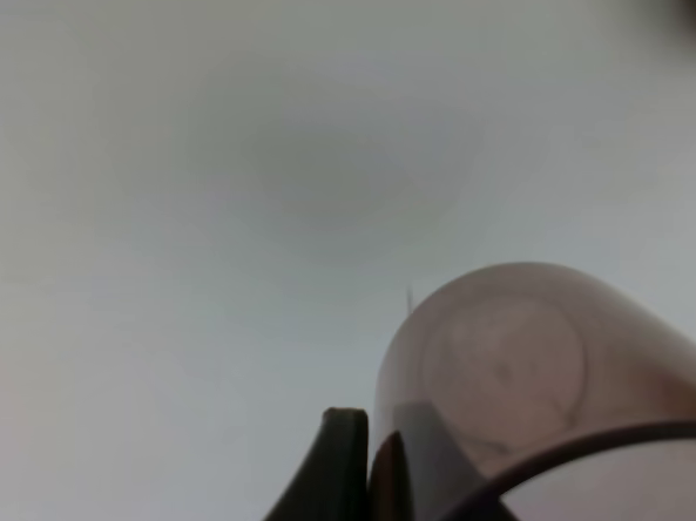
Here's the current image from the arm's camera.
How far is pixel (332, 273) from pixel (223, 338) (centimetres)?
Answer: 4.2 centimeters
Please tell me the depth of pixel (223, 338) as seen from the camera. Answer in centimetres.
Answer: 23.5 centimeters
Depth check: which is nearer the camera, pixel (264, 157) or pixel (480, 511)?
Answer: pixel (480, 511)
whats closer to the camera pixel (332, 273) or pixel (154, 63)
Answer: pixel (154, 63)
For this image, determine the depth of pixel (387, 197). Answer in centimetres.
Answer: 22.5 centimeters
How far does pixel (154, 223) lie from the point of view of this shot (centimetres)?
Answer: 21.7 centimeters
